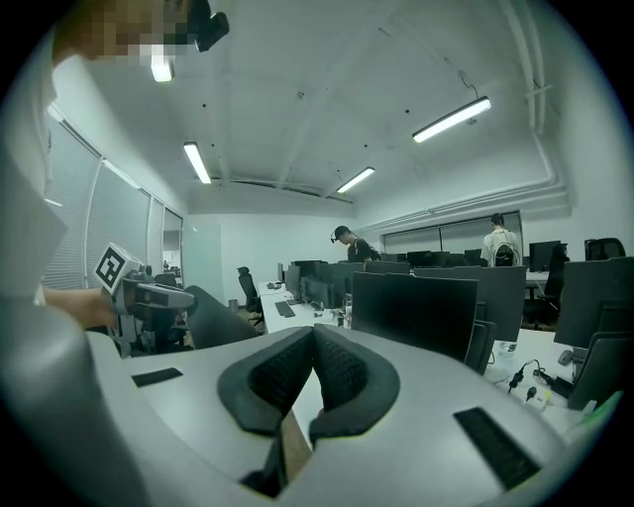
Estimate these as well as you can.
The surface at (181, 276) or the surface at (418, 248): which one is nearer the camera? Answer: surface at (181, 276)
The surface at (307, 179) or the surface at (254, 164): which one is nearer the camera? Answer: surface at (254, 164)
The surface at (401, 181) or the surface at (200, 176): which one is nearer the camera? Answer: surface at (200, 176)
Please determine how far apart the surface at (273, 258) and the surface at (200, 176) are. Measure in meters. Answer: 2.49
